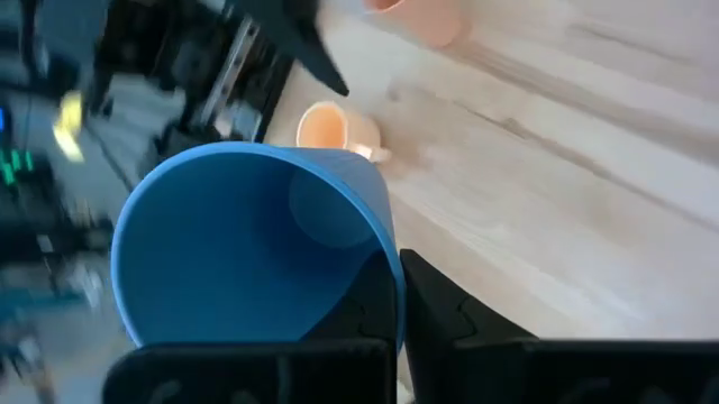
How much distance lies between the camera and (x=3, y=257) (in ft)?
9.96

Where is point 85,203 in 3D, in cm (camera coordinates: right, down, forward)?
(-253.8, -1.6, 330.5)

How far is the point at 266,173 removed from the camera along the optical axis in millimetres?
152

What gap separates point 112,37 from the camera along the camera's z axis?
0.659 ft

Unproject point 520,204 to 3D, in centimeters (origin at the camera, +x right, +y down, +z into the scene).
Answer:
(17.6, -0.1, 40.3)

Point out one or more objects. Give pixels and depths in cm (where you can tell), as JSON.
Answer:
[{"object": "orange handled mug", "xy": [335, 129]}, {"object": "blue cup", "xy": [248, 247], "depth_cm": 15.2}]

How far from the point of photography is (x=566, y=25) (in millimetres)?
377

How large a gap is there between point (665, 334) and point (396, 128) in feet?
1.20

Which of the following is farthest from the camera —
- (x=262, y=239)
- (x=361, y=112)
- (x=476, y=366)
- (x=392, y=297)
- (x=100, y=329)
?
(x=100, y=329)

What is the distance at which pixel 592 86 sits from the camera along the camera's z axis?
14.27 inches

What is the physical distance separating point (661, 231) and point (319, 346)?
405 mm

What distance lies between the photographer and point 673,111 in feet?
1.07

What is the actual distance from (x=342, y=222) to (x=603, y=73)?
339 mm

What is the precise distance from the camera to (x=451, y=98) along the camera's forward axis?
452 millimetres

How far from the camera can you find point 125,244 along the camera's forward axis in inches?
3.93

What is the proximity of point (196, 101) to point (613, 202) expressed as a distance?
0.38 meters

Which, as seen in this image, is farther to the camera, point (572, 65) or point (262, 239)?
point (572, 65)

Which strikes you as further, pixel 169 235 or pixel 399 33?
pixel 399 33
